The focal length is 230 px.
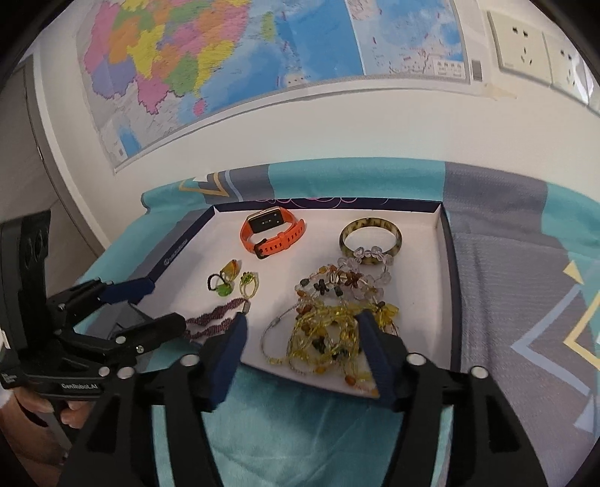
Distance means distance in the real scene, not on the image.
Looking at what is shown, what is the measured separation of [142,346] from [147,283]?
3.97 inches

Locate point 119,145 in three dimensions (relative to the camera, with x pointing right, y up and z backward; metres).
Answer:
(-0.527, 0.326, -0.445)

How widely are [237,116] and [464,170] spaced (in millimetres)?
337

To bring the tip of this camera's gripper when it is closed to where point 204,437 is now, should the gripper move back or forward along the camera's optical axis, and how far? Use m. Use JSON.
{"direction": "back", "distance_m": 0.087}

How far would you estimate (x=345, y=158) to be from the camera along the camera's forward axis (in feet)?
0.957

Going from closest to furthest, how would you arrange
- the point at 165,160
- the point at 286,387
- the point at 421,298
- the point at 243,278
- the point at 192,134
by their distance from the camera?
the point at 286,387 → the point at 421,298 → the point at 243,278 → the point at 192,134 → the point at 165,160

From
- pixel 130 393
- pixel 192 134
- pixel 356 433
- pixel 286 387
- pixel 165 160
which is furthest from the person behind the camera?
pixel 165 160

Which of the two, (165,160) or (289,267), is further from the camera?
(165,160)

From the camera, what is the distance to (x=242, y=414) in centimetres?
12.9

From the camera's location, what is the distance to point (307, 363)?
147 mm

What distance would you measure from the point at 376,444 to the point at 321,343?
0.079m

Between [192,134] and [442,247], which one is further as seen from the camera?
[192,134]

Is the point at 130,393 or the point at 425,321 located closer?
the point at 130,393

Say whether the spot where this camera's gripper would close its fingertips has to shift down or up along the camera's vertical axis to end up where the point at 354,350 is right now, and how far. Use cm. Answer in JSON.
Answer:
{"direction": "down", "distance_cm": 2.4}

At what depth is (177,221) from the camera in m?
0.388

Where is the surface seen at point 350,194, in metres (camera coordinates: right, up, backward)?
(0.067, 0.089, -0.304)

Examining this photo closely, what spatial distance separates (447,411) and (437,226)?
172 mm

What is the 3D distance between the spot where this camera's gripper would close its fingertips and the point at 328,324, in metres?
0.033

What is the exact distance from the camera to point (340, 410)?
12.0cm

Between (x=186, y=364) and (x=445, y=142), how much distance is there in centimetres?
32.7

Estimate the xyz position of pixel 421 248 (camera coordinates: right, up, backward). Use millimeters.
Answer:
(113, 9, -196)

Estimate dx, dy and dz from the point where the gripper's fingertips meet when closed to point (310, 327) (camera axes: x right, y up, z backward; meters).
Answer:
(0.005, -0.012, -0.028)

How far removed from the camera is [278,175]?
0.332 metres

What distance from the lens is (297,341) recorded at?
159 millimetres

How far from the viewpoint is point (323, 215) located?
0.254m

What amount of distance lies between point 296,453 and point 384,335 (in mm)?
96

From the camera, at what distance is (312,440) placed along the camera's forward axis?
0.356 ft
